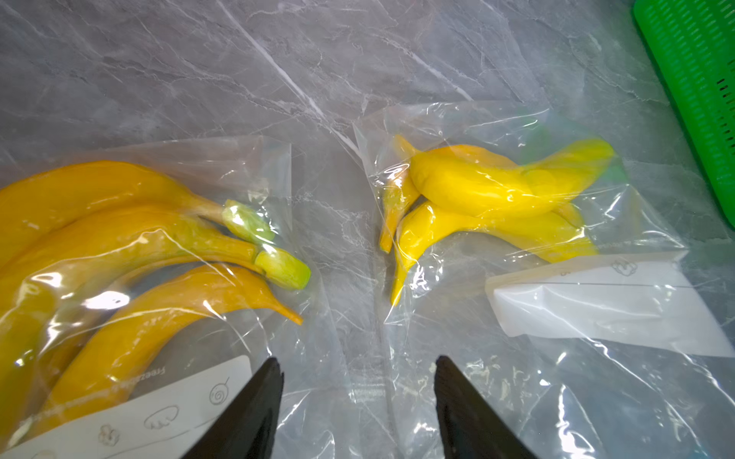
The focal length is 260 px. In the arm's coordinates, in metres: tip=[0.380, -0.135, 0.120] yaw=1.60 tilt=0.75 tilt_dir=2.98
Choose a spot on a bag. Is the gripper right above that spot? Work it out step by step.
Bag: at (532, 279)
Going straight down, the gripper lands at: (336, 334)
Offset right in the image ≈ 0.118 m
Offset up in the image ≈ 0.035 m
Image right, in the arm's axes = (cos(yaw), sin(yaw)) = (cos(1.60), sin(1.60)) = (-0.029, 1.000)
Image up, in the arm's axes = (-sin(yaw), cos(yaw)) = (-1.000, -0.029)
Move = offset right × image right + offset up × image up = 0.118 × (-0.029, 1.000) + 0.035 × (-1.000, -0.029) = (-0.038, 0.117) m
Goal = tip + move = (0.380, -0.135) + (-0.038, 0.117) = (0.342, -0.018) m
Length of the move = √((-0.038)² + 0.117²) = 0.123 m
Lined up (within 0.02 m)? 0.123 ≥ 0.02, so no
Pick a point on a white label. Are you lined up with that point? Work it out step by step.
White label: at (157, 424)
Going straight down, the gripper lands at: (336, 334)
Offset right in the image ≈ -0.090 m
Offset up in the image ≈ -0.030 m
Image right, in the arm's axes = (cos(yaw), sin(yaw)) = (cos(1.60), sin(1.60)) = (-0.029, 1.000)
Image up, in the arm's axes = (-sin(yaw), cos(yaw)) = (-1.000, -0.029)
Move = offset right × image right + offset up × image up = -0.090 × (-0.029, 1.000) + (-0.030) × (-1.000, -0.029) = (0.033, -0.089) m
Goal = tip + move = (0.380, -0.135) + (0.033, -0.089) = (0.413, -0.224) m
Length of the move = √(0.033² + (-0.089)²) = 0.095 m
Lined up (within 0.02 m)? 0.095 ≥ 0.02, so no
